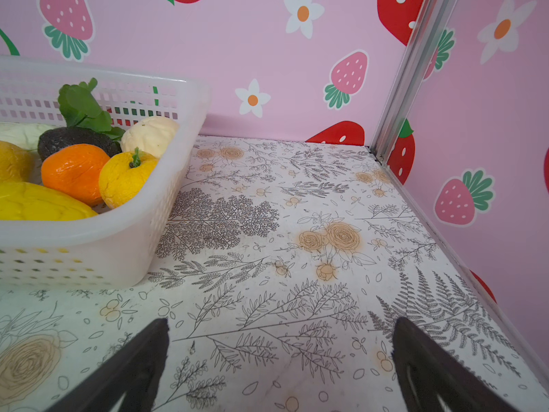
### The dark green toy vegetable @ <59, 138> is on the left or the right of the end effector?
left

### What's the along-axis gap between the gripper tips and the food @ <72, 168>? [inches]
approximately 5.9 inches

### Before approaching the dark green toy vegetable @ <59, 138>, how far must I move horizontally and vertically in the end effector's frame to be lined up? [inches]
left 9.3 inches / up 1.2 inches

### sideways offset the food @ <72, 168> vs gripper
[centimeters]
left 19.5 centimeters

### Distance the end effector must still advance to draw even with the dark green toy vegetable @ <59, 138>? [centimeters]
approximately 19.2 centimeters

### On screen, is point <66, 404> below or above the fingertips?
below

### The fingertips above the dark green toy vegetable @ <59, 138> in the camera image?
no

